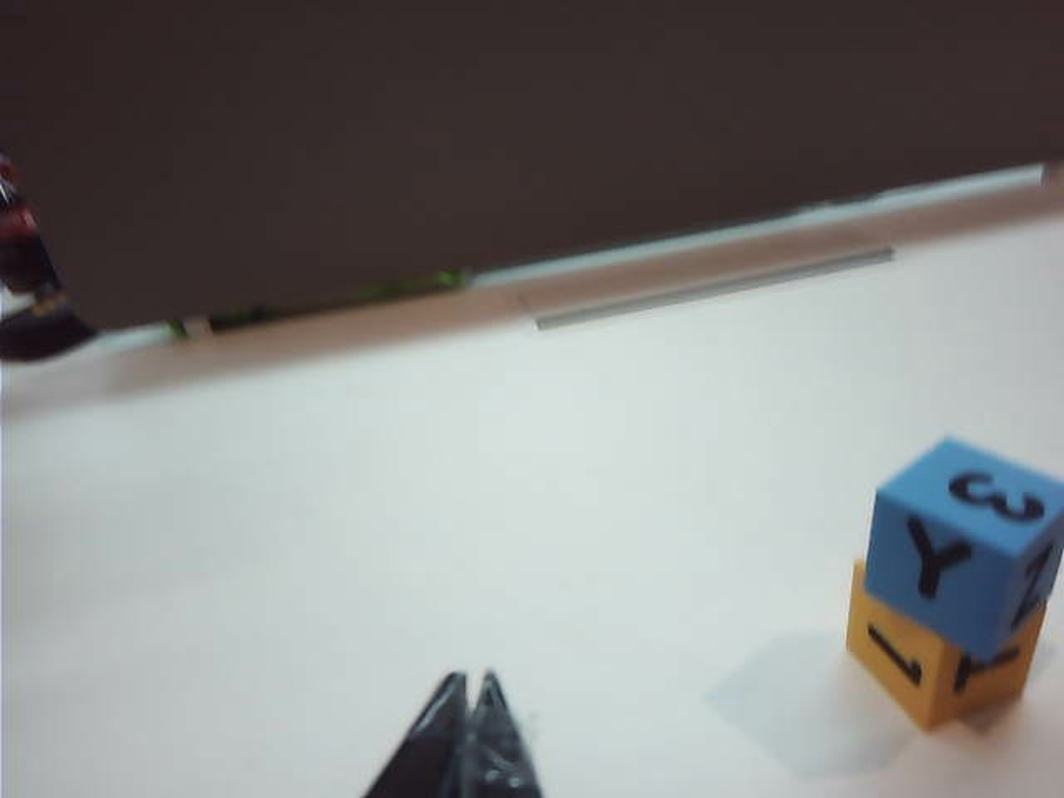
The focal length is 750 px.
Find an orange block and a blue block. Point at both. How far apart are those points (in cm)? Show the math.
Orange block: at (936, 682), depth: about 29.5 cm
Blue block: at (966, 544), depth: about 26.0 cm
Offset in the image plane: about 6.1 cm
Depth offset = 29.5 - 26.0 = 3.5 cm
Straight-line distance = sqrt(offset in the image plane^2 + depth offset^2) = sqrt(6.1^2 + 3.5^2) = 7.0 cm
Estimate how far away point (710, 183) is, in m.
0.798
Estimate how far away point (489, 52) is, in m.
0.681
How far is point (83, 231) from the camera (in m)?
0.681
